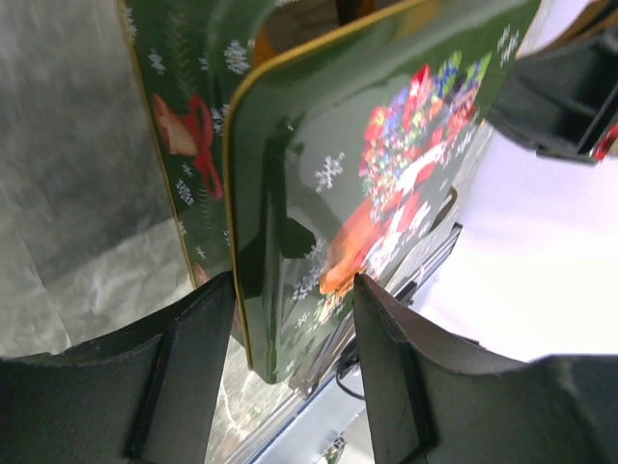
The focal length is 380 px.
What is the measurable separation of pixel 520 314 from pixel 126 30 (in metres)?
0.815

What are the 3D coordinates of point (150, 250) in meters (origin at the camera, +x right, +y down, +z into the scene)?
(-0.068, 0.007, 0.163)

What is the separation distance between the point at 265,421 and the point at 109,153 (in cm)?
36.7

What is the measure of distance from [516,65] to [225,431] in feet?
1.174

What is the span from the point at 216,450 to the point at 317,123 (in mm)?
341

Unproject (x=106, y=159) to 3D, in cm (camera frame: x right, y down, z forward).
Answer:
(-6.8, -2.6, 12.8)

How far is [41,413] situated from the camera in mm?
48

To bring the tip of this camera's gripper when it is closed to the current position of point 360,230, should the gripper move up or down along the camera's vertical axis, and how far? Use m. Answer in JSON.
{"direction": "up", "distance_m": 0.019}

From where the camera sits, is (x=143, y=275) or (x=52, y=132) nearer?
(x=52, y=132)

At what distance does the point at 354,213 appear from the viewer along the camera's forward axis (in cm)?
16.0

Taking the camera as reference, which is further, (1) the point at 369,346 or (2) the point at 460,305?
(2) the point at 460,305

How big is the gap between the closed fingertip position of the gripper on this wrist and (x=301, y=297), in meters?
0.013

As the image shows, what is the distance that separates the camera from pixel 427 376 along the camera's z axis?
0.197 feet

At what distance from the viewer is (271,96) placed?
102 millimetres

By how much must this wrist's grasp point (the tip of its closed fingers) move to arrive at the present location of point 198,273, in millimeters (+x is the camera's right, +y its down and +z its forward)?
(-46, 0, 29)

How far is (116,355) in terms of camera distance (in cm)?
6.7

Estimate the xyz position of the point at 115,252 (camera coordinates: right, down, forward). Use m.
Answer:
(-0.077, 0.007, 0.150)

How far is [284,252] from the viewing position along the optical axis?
0.133m

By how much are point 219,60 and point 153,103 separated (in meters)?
0.033

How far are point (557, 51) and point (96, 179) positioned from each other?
247mm

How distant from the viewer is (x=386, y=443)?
3.49 inches

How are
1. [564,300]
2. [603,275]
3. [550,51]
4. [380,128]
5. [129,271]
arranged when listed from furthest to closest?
1. [564,300]
2. [603,275]
3. [550,51]
4. [129,271]
5. [380,128]

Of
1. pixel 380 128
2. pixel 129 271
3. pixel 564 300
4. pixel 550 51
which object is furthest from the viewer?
pixel 564 300

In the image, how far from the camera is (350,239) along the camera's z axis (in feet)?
0.553

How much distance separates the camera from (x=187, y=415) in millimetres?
96

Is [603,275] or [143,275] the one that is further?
[603,275]

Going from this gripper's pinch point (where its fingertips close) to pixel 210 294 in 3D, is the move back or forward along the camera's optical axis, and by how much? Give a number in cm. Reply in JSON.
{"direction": "back", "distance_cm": 3.4}
